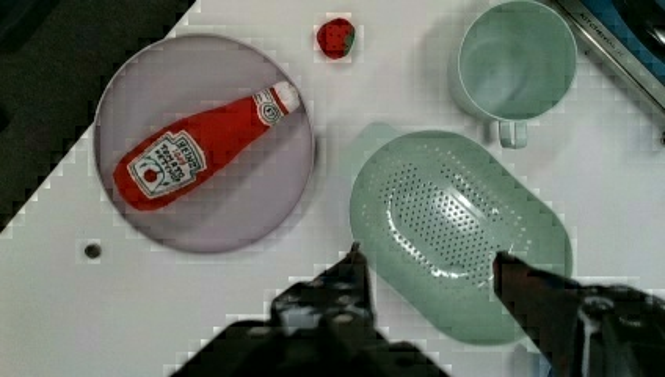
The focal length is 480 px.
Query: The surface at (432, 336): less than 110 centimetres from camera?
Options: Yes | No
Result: Yes
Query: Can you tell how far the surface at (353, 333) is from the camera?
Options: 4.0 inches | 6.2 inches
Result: 4.0 inches
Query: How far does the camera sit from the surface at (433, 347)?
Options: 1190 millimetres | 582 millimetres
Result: 582 millimetres
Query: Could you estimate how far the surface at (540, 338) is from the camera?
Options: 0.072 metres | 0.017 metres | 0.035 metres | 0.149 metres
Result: 0.149 metres
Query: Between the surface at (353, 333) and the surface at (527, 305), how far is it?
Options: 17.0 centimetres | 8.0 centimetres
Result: 8.0 centimetres
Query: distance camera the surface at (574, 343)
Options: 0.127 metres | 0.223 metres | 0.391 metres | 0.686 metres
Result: 0.127 metres
